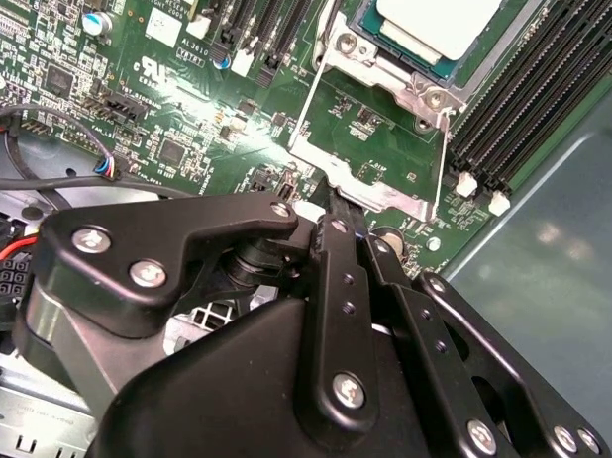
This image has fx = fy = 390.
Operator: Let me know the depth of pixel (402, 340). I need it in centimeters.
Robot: Approximately 8.9 cm
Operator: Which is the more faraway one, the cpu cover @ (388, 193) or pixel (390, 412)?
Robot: The cpu cover @ (388, 193)
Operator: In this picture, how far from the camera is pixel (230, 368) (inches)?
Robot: Approximately 2.5 in
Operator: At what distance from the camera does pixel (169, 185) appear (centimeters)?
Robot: Approximately 20.6 cm
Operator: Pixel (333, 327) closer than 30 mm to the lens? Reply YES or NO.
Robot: NO
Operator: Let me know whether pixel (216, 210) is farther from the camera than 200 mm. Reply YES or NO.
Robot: NO
